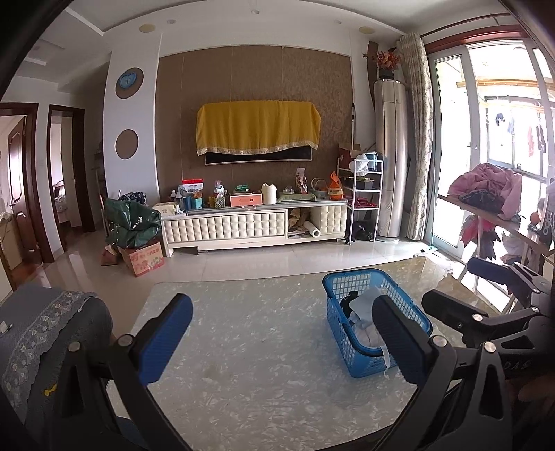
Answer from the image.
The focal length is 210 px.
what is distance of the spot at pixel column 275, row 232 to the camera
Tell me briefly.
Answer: Along the camera's viewing axis, the spot at pixel column 275, row 232 is 1.85 metres out.
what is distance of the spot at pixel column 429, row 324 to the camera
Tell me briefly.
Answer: Along the camera's viewing axis, the spot at pixel column 429, row 324 is 0.30 metres out.
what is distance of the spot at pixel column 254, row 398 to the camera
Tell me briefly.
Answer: Along the camera's viewing axis, the spot at pixel column 254, row 398 is 0.31 metres out.
